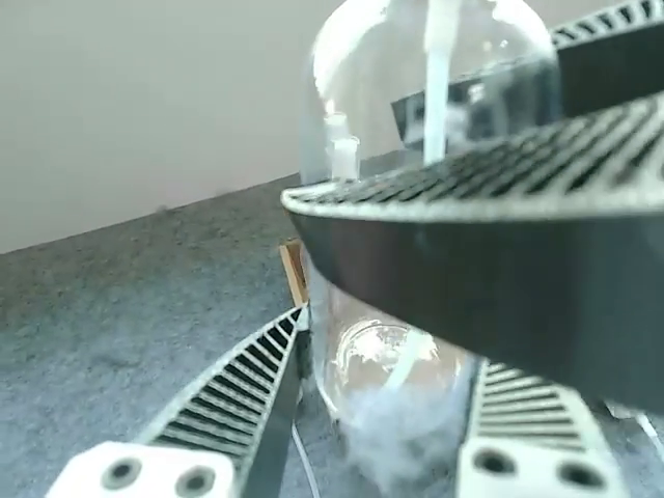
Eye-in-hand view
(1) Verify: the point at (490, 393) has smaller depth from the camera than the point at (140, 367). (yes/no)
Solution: yes
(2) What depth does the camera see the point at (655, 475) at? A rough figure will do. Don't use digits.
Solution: twenty-two centimetres
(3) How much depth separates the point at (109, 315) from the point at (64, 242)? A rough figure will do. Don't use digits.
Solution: eight centimetres
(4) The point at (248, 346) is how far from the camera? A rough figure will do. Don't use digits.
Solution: eleven centimetres
